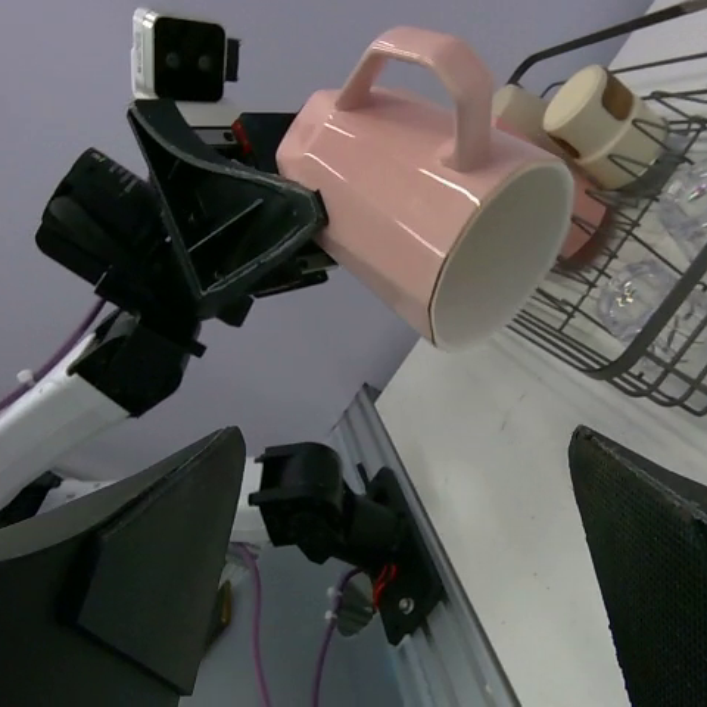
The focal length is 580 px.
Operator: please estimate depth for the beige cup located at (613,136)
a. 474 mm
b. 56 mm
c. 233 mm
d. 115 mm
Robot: a. 474 mm
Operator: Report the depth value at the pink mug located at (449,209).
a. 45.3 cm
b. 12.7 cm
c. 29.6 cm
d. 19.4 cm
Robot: d. 19.4 cm
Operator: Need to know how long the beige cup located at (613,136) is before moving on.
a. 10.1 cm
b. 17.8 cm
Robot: a. 10.1 cm
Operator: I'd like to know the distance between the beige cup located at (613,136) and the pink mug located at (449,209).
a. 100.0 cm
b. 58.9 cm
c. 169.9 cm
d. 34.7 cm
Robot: d. 34.7 cm
